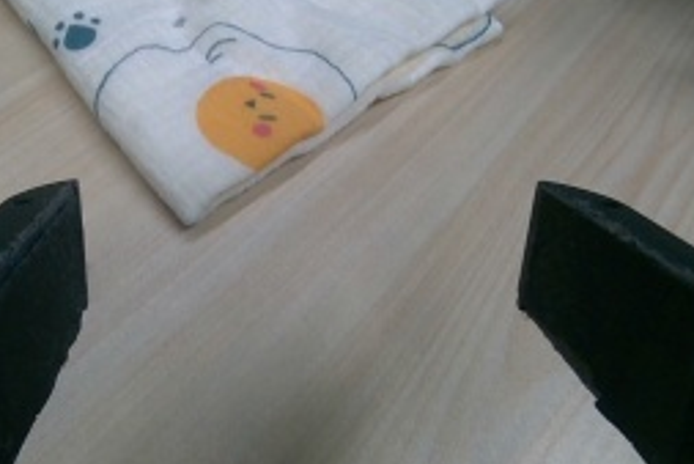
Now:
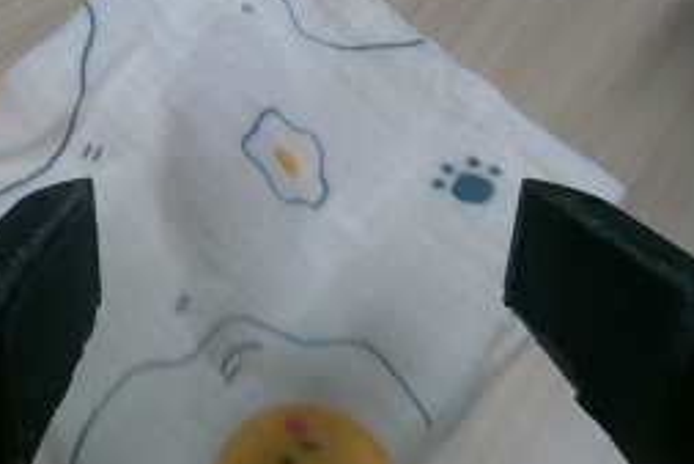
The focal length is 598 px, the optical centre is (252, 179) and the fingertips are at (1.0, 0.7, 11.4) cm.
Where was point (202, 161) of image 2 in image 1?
out of view
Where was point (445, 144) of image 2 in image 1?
out of view
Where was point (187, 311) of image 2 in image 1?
[184, 26]
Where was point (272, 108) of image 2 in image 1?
out of view
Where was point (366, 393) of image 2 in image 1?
[311, 75]
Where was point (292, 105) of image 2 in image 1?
out of view
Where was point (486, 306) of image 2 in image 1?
[404, 39]
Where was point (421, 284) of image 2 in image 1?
[357, 26]
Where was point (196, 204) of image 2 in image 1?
out of view
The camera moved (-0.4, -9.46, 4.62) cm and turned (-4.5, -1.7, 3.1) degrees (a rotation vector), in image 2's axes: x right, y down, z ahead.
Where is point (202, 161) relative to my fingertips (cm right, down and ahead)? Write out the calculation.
Match in image 1: out of view, so can't triangulate
Estimated depth ≈ 15.7 cm
Right of the camera = (x − centre x) × depth / focal length = (202 − 252) × 15.7 / 598 = -1.3 cm
Down from the camera = (y − centre y) × depth / focal length = (161 − 179) × 15.7 / 598 = -0.5 cm
From the fingertips = (right, down, depth) − fingertips = (-1.3, -0.5, 15.7) − (1.0, 0.7, 11.4) = (-2.3, -1.2, 4.3) cm
Between the fingers? no
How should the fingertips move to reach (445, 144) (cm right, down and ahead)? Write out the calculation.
Match in image 1: out of view, so can't triangulate
Estimated depth ≈ 16.6 cm
Right of the camera = (x − centre x) × depth / focal length = (445 − 252) × 16.6 / 598 = 5.4 cm
Down from the camera = (y − centre y) × depth / focal length = (144 − 179) × 16.6 / 598 = -1.0 cm
From the fingertips = (right, down, depth) − fingertips = (5.4, -1.0, 16.6) − (1.0, 0.7, 11.4) = (4.4, -1.7, 5.2) cm
Between the fingers? no
